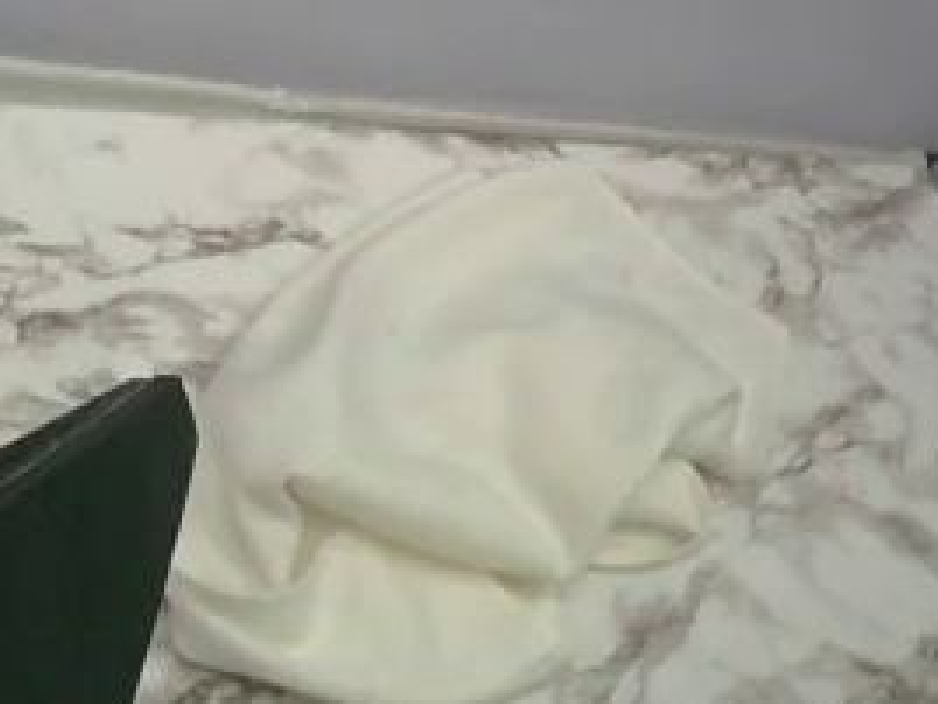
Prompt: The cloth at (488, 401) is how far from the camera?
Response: 64.4cm from the camera.

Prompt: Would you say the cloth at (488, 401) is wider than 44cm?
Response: No.

